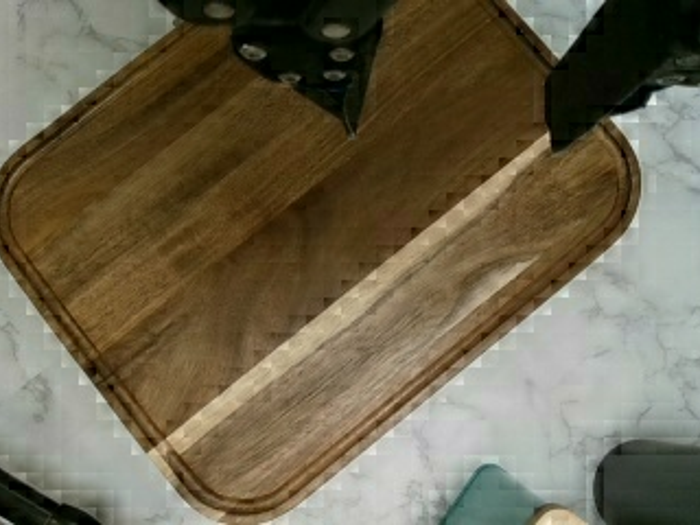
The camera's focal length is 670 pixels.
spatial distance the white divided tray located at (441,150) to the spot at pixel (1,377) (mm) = No white divided tray visible.
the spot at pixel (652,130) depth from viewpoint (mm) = 498
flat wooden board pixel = (311,272)
